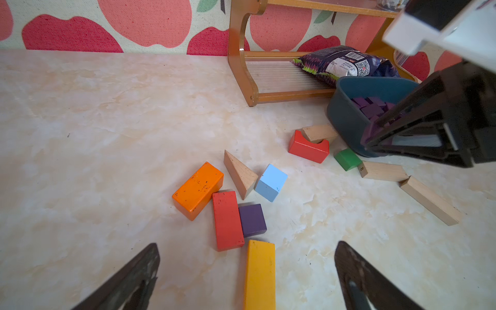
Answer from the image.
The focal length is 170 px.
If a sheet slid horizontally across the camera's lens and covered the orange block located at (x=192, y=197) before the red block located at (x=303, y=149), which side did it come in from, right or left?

left

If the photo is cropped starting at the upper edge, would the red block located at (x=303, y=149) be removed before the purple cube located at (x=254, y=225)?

yes

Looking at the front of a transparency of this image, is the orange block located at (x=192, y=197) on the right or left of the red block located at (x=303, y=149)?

left

